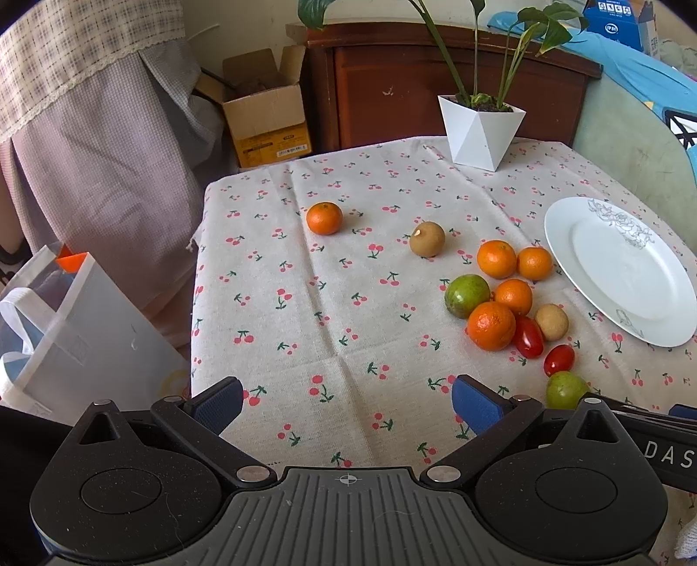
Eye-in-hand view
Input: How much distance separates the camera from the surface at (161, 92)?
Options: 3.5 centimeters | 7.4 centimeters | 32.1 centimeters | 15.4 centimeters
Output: 32.1 centimeters
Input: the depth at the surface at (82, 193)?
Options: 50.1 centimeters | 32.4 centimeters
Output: 32.4 centimeters
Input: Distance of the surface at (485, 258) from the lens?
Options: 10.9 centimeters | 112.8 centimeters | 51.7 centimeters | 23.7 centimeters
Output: 23.7 centimeters
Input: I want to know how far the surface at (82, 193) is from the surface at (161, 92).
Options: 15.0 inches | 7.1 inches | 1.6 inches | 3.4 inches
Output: 7.1 inches
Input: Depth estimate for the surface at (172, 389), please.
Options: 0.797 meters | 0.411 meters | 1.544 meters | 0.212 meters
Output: 0.411 meters
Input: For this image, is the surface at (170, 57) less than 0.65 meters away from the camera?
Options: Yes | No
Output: Yes
